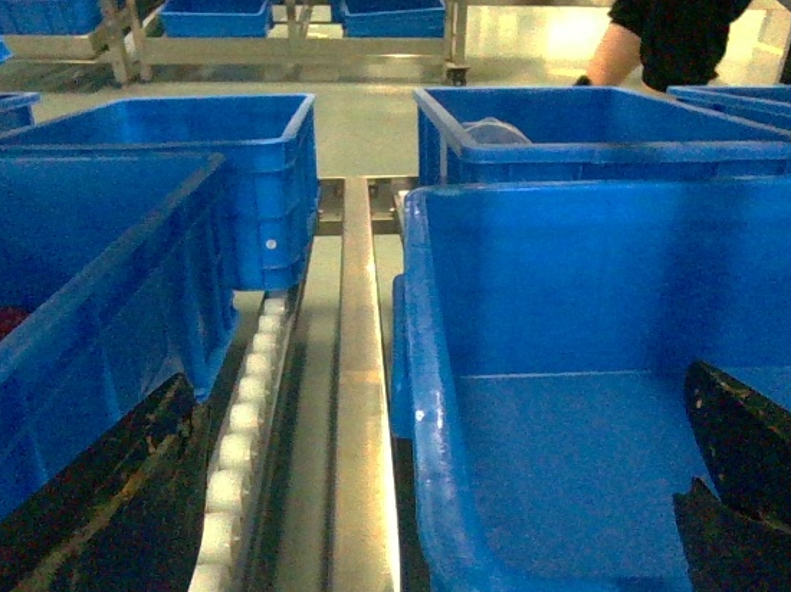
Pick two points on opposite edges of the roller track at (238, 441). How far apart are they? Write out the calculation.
Real size ≈ 3.6 cm
Edge pixels: (219, 438), (268, 447)
Size in pixels = √((268 − 219)² + (447 − 438)²) = 50 px
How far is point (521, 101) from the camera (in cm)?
95.5
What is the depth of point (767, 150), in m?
0.532
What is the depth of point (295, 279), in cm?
63.0
